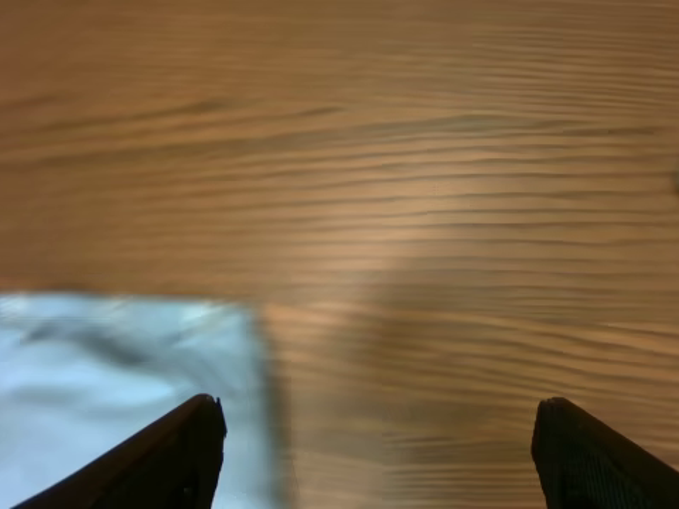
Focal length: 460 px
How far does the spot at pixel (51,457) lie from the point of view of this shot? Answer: 10.3 in
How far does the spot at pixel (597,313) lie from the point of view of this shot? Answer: 10.1 in
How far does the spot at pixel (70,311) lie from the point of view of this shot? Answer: 11.2 in
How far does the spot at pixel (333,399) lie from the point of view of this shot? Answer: 10.7 in
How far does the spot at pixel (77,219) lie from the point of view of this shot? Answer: 11.7 in
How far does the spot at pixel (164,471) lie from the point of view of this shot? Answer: 2.9 in
